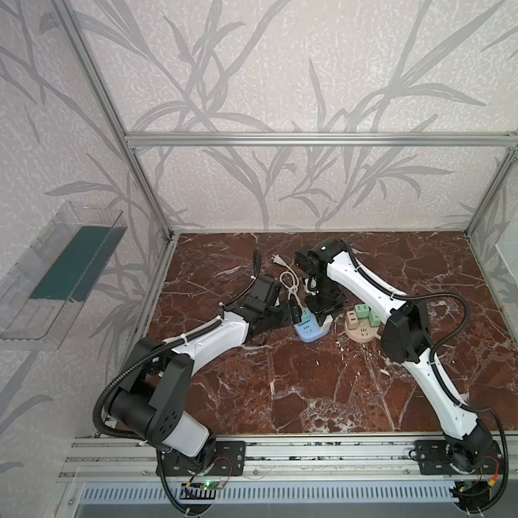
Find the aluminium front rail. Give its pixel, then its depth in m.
(230, 459), 0.746 m
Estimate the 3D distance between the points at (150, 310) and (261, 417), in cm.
52.2
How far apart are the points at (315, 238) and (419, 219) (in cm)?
42.4
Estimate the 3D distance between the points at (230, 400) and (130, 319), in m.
0.451
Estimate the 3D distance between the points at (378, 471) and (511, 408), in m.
0.393
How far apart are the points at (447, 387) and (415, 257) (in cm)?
59.8
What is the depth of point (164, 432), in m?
0.456
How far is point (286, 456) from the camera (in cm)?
76.7
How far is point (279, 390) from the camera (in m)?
0.859
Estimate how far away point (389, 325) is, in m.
0.610
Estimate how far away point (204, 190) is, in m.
1.134
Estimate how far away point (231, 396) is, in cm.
85.0
